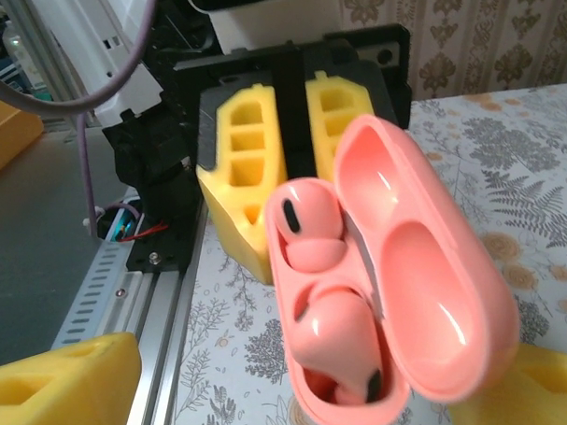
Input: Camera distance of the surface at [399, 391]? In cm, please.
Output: 6.2 centimeters, roughly.
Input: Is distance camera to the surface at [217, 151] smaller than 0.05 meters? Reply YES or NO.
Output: NO
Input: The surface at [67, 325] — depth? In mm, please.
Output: It's 363 millimeters away.
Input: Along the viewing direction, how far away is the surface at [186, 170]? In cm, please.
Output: Around 43.5 centimeters.
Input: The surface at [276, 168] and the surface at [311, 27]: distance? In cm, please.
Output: ~7.7 centimeters
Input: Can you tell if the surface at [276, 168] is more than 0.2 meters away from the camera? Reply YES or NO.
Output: NO
